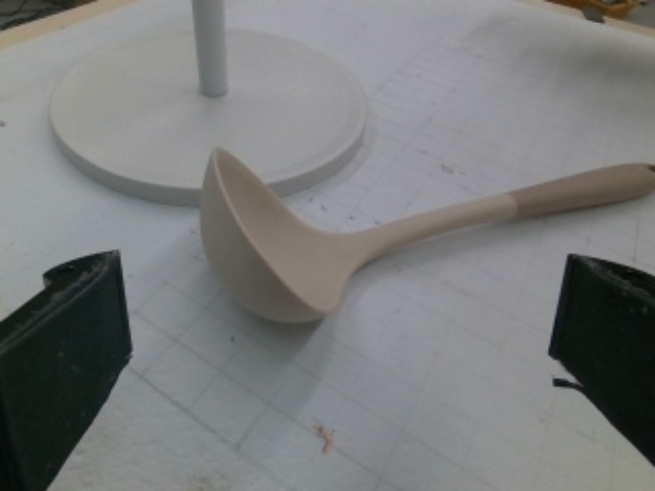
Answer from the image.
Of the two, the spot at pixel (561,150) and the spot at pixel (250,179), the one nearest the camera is the spot at pixel (250,179).
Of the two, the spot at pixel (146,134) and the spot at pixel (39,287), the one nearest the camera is the spot at pixel (39,287).
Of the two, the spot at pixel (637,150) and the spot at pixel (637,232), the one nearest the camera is the spot at pixel (637,232).
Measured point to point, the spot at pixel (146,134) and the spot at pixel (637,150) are 341 millimeters apart.
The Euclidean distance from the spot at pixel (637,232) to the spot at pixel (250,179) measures 227 millimeters.
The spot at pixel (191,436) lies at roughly 156 millimeters from the camera.
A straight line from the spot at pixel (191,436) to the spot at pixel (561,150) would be 303 millimeters long.
